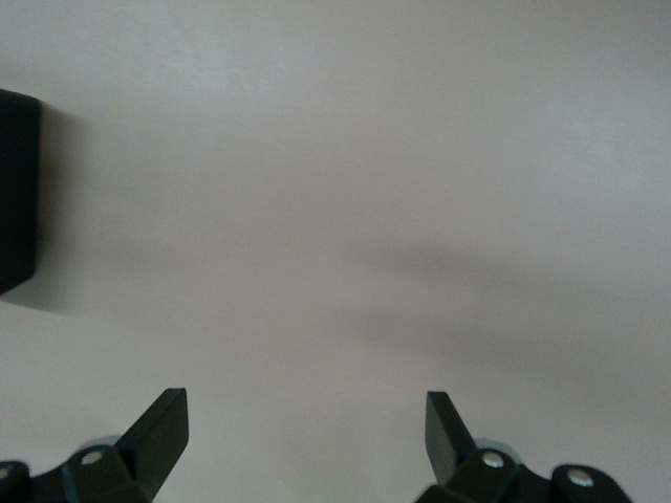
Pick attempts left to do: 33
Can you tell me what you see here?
I see a plain, pale greyish surface with soft shadows, my two black gripper fingers at the bottom, and part of a black object at the left edge.
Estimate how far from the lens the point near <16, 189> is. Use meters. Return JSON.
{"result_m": 0.443}
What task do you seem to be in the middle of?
Unclear; the gripper is open and empty
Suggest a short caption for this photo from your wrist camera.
Two black gripper fingers over a plain pale surface, with a dark object at the left edge.
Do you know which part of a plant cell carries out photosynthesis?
The chloroplast
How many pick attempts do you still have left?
33 pick attempts
